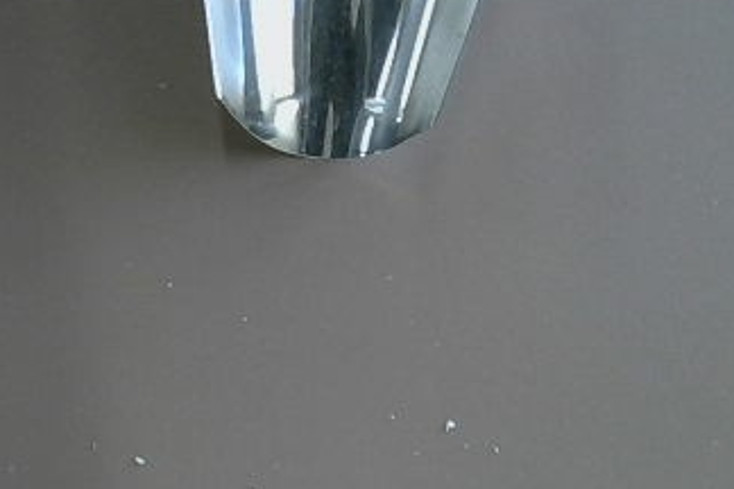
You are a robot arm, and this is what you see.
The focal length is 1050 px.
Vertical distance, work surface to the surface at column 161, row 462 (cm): 0.0
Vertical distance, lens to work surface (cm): 34.0
